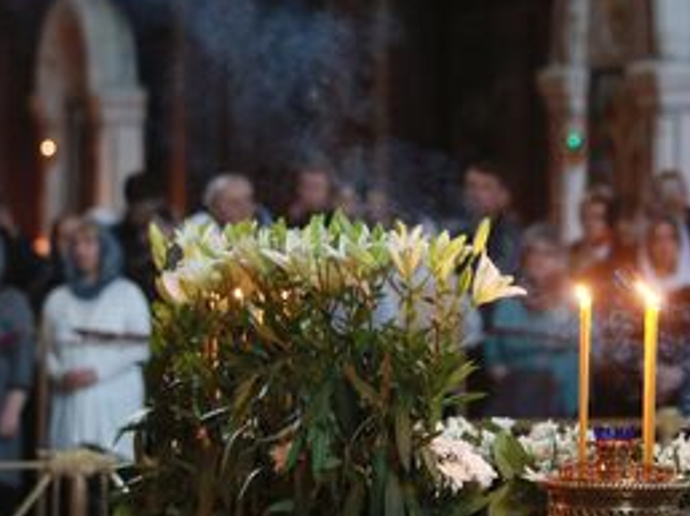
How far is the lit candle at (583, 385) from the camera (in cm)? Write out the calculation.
Edges: (582, 283), (585, 461)
Actual span ≈ 32.6 cm
Apparent span = √((585 - 582)² + (461 - 283)²) = 178 px
Focal length ≈ 3400 px
Depth = focal length × actual span / apparent span = 3400 × 32.6 / 178 = 622.7 cm
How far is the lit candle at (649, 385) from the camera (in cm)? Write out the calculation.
Edges: (646, 278), (653, 466)
Actual span ≈ 33.4 cm
Apparent span = √((653 - 646)² + (466 - 278)²) = 188 px
Depth = focal length × actual span / apparent span = 3400 × 33.4 / 188 = 604.0 cm
